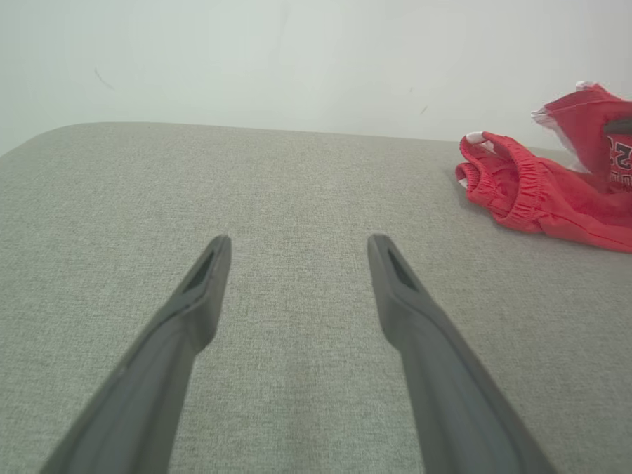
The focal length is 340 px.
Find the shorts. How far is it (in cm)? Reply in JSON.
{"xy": [582, 201], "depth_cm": 28.5}
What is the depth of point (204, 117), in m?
0.638
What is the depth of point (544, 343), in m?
0.223
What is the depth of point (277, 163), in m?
0.373
